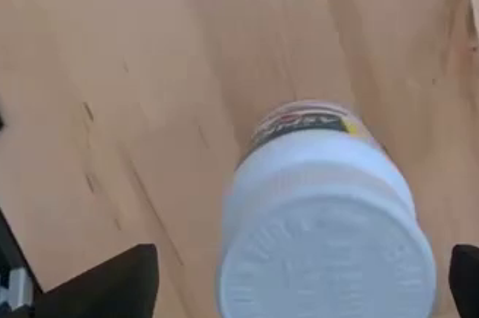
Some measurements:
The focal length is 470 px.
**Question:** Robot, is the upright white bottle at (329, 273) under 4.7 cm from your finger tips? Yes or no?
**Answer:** Yes

